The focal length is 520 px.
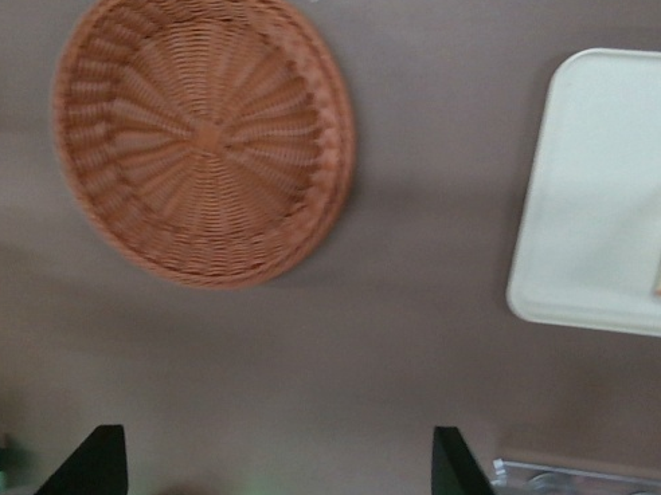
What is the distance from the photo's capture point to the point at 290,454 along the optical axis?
0.651m

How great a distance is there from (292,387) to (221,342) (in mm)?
100

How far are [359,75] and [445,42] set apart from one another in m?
0.084

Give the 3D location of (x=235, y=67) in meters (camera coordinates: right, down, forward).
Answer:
(-0.091, -0.172, 0.504)

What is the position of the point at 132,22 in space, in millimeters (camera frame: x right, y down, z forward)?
(-183, -207, 482)

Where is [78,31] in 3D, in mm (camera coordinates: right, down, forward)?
(-226, -194, 469)

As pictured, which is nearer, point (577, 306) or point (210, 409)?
point (577, 306)

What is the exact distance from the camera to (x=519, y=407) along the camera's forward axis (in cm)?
58.8

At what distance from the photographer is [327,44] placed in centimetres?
49.9

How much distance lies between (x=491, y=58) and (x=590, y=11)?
0.089 meters

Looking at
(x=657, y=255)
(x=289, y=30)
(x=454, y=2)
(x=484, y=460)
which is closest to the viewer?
(x=289, y=30)

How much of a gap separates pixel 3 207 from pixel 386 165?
44.3 cm

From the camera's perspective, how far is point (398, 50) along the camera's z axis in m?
0.493

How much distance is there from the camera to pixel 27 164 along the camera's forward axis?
57.7 centimetres

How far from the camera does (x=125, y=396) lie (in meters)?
0.657

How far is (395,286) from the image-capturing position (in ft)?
1.849

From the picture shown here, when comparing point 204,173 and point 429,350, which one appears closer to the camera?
point 204,173

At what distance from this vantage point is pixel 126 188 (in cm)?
55.5

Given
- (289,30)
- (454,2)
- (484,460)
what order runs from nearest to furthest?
(289,30) < (454,2) < (484,460)

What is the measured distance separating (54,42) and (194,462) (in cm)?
52.5

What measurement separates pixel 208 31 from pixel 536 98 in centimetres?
31.3

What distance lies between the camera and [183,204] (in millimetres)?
554

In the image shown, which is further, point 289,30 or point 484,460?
point 484,460
